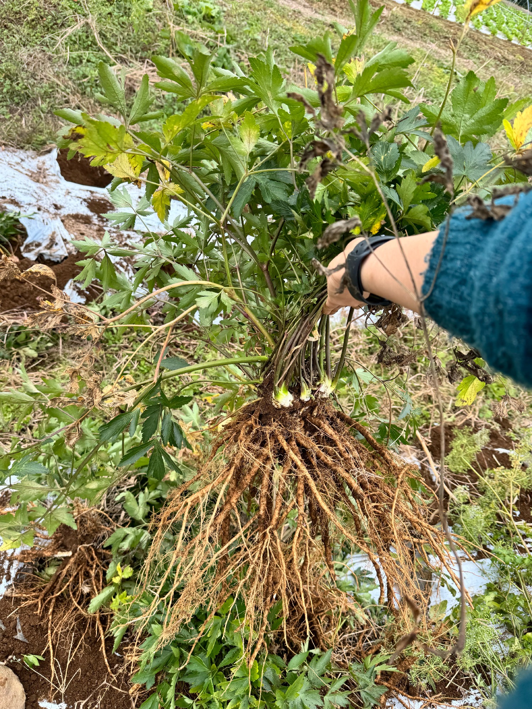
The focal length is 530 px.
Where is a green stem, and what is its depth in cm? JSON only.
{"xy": [197, 368], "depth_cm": 56.4}
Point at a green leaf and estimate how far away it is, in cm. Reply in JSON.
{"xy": [469, 110], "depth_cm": 47.1}
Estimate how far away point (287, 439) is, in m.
0.601
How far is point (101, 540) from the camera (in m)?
0.826
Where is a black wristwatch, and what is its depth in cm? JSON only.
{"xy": [356, 266], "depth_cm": 44.2}
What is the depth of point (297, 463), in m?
0.575
